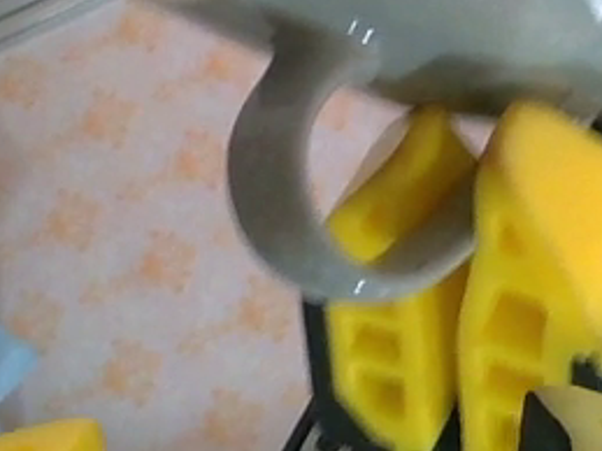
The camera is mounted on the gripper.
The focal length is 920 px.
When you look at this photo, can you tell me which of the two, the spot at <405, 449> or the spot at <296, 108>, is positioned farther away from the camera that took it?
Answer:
The spot at <405, 449>
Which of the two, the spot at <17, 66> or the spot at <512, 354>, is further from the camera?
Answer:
The spot at <17, 66>
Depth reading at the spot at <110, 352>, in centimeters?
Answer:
77.7 cm
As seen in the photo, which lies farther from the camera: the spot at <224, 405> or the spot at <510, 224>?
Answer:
The spot at <224, 405>
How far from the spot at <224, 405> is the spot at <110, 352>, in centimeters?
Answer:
10.6 cm
